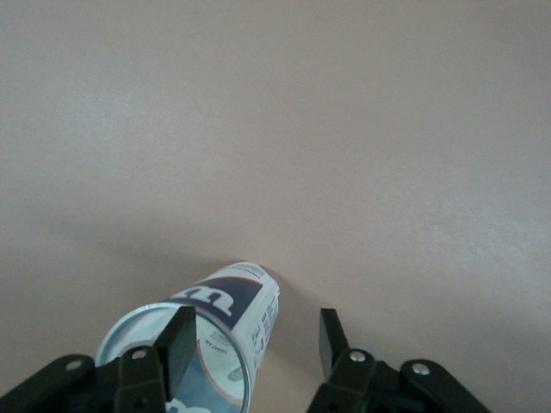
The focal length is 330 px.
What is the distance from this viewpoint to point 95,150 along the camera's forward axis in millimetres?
381

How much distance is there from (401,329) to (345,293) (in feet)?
0.220

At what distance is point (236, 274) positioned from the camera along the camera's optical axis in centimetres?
27.5

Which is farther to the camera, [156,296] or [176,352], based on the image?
[156,296]

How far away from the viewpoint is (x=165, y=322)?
0.581 ft

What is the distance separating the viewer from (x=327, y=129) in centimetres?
35.8

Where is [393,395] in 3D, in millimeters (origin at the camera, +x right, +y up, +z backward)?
(36, -58, -103)

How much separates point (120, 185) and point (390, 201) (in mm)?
297

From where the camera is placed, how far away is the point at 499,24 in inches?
13.61

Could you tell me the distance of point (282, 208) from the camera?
1.176ft

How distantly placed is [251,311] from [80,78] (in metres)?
0.354

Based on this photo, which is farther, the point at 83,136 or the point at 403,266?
the point at 83,136

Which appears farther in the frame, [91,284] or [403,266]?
[91,284]

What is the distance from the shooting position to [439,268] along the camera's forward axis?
34.0 cm

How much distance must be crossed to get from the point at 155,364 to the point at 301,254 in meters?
0.252

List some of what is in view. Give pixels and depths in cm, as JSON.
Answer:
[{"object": "tennis can", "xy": [225, 328], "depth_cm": 16.4}]

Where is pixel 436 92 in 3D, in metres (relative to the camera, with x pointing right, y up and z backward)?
(0.167, 0.124, -0.349)

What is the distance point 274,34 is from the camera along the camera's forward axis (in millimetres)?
368
